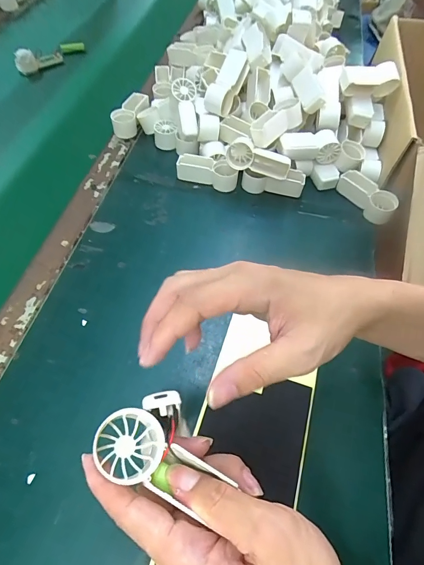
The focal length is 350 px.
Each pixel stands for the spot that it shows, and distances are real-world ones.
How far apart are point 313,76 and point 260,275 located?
432mm

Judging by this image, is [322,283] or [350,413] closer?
[322,283]

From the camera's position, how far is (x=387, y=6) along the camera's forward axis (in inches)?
47.36

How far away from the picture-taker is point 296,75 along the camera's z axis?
509mm

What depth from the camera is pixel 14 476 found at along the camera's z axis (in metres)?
0.323

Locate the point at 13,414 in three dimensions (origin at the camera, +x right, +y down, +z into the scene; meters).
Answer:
(-0.196, 0.131, 0.350)

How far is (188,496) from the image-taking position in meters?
0.199

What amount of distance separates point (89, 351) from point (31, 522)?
160mm

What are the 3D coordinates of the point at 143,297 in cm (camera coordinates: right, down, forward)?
(-8.6, 1.8, 44.1)

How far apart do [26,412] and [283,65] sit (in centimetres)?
58.2

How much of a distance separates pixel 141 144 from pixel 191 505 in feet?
1.810

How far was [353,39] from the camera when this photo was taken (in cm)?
106.8

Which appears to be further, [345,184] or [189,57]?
[189,57]

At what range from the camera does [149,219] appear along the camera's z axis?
506 millimetres

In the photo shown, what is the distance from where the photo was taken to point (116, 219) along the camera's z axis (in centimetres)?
50.0

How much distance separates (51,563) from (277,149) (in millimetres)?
540

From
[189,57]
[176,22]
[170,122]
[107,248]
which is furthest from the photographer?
[176,22]

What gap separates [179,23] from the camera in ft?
3.376

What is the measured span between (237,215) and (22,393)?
1.156ft

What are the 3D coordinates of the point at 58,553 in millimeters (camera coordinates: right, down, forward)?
(-129, 227, 296)

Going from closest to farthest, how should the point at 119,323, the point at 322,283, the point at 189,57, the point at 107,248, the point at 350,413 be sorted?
the point at 322,283 < the point at 350,413 < the point at 119,323 < the point at 107,248 < the point at 189,57

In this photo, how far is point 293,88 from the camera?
53.4cm

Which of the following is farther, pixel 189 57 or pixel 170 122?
pixel 189 57
